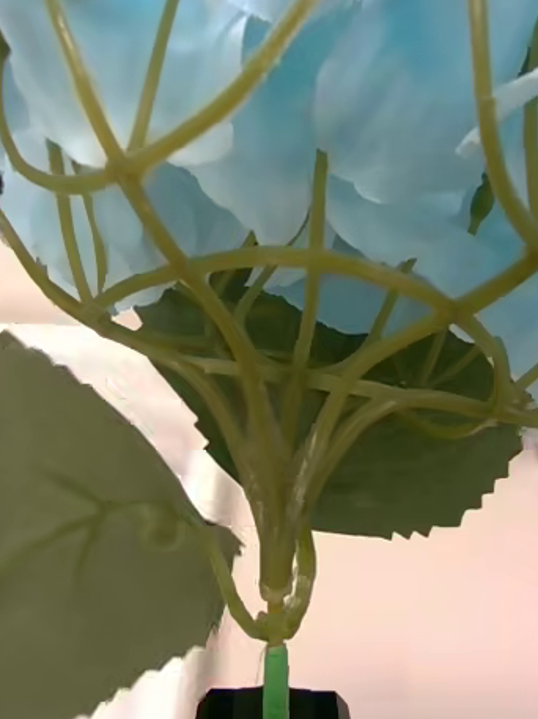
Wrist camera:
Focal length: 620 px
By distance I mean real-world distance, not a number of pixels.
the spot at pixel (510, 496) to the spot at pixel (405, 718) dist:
148 mm
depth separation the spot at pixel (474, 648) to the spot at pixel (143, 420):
83 mm
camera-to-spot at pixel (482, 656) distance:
338 mm
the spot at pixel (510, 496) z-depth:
383 mm
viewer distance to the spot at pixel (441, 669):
336 mm
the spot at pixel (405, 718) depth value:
325 mm
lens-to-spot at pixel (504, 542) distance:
370 mm
